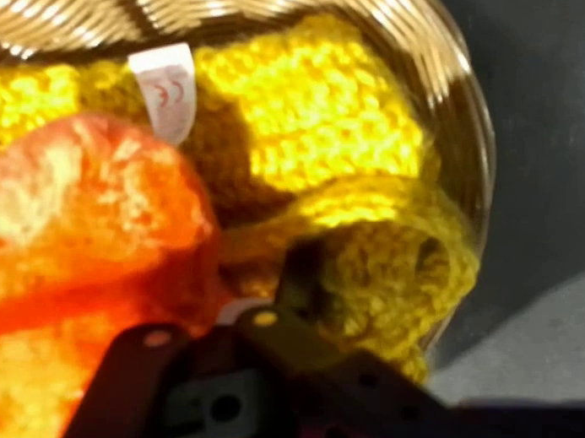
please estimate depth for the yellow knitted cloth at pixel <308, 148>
Roughly 6.4 inches.
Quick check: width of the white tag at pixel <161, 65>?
Roughly 0.5 inches.
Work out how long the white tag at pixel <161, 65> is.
Roughly 1.0 inches.
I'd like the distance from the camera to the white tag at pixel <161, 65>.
Roughly 6.4 inches.
